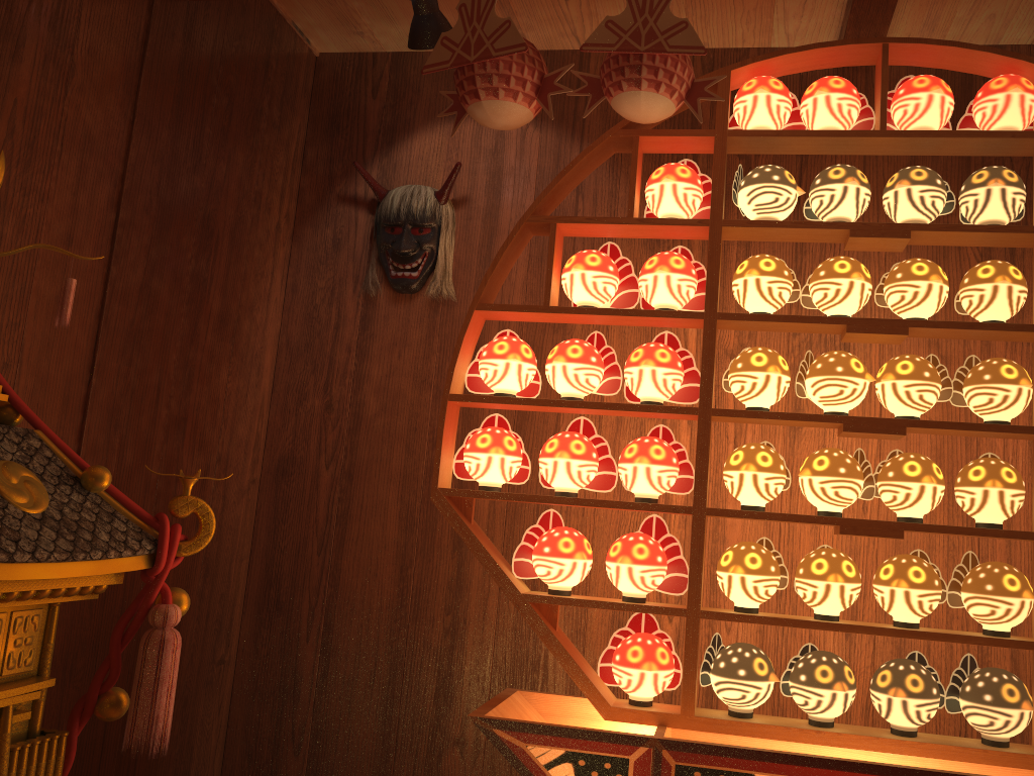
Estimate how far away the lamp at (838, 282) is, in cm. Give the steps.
Endpoints: (805, 285), (873, 286)
Actual size ~ 15.4 cm
Size in pixels = sqrt((873 - 805)**2 + (286 - 285)**2) = 68 px
Focal length ~ 890 px
Distance from the camera = focal length * actual size / size in pixels = 890 * 15.4 / 68 = 201.6 cm
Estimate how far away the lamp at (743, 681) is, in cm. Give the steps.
Endpoints: (704, 657), (771, 694)
Actual size ~ 16.6 cm
Size in pixels = sqrt((771 - 704)**2 + (694 - 657)**2) = 77 px
Distance from the camera = focal length * actual size / size in pixels = 890 * 16.6 / 77 = 191.9 cm
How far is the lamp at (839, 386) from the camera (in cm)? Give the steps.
Endpoints: (797, 380), (874, 380)
Actual size ~ 17.4 cm
Size in pixels = 874 - 797 = 77 px
Distance from the camera = focal length * actual size / size in pixels = 890 * 17.4 / 77 = 201.1 cm
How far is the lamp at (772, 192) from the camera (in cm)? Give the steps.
Endpoints: (732, 192), (804, 192)
Actual size ~ 17.1 cm
Size in pixels = 804 - 732 = 72 px
Distance from the camera = focal length * actual size / size in pixels = 890 * 17.1 / 72 = 211.4 cm
